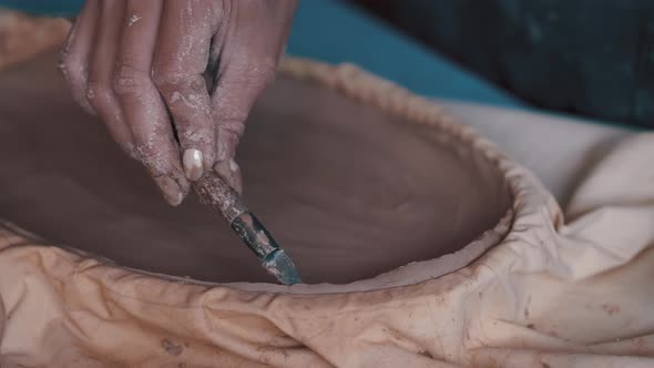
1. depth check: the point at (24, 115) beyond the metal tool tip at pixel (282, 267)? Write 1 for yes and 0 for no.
1
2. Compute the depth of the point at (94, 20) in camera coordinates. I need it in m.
Around 0.750 m.
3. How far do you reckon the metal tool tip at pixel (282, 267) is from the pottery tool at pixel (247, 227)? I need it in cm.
Somewhere around 3.2 cm.
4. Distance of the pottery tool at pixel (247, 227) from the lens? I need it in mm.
Estimated at 705 mm.
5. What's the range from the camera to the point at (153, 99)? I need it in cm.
Somewhere near 70.8 cm.
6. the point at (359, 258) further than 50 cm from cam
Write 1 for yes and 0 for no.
1
